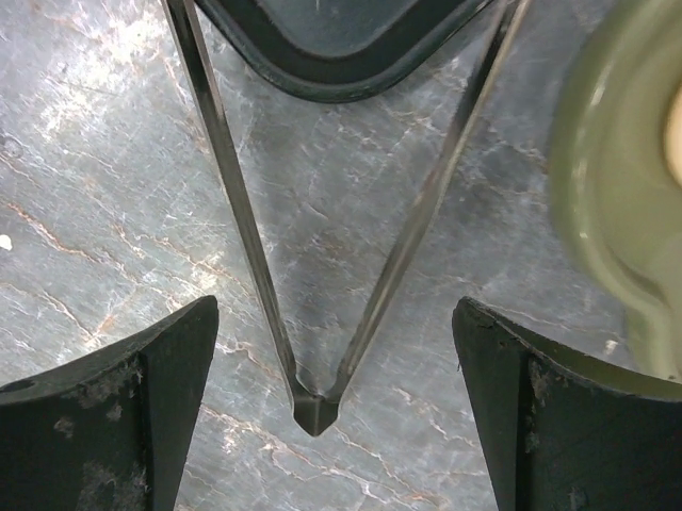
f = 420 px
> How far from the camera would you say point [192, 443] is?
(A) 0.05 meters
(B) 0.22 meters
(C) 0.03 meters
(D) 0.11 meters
(B)
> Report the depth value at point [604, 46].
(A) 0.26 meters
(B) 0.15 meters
(B)
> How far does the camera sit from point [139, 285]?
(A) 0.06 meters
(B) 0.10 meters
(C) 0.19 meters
(C)
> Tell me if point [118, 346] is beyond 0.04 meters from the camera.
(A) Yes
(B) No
(A)
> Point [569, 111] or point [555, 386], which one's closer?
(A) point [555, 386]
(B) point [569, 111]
(A)
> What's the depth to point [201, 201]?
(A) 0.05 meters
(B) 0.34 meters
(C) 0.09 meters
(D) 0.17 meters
(D)
